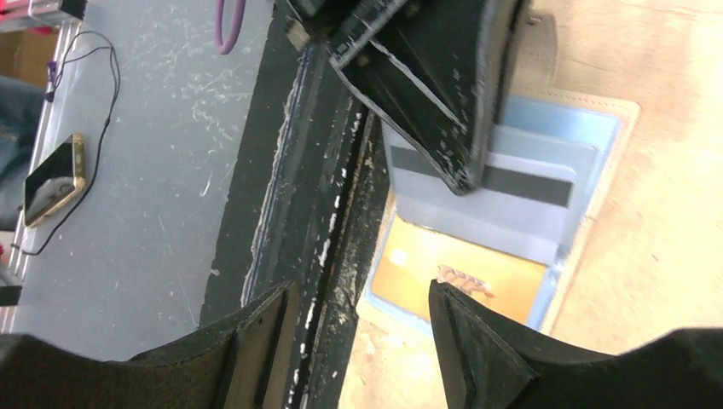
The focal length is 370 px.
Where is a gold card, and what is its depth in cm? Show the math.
Position in the image: (498, 277)
Edge pixels: (380, 258), (531, 307)
Apparent size = sqrt((531 - 380)^2 + (307 - 258)^2) = 159 px
True size ≈ 8.7 cm
Depth = focal length * true size / apparent size = 370 * 8.7 / 159 = 20.2 cm
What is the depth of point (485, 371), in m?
0.079
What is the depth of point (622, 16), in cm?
18.0
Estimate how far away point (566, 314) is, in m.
0.179
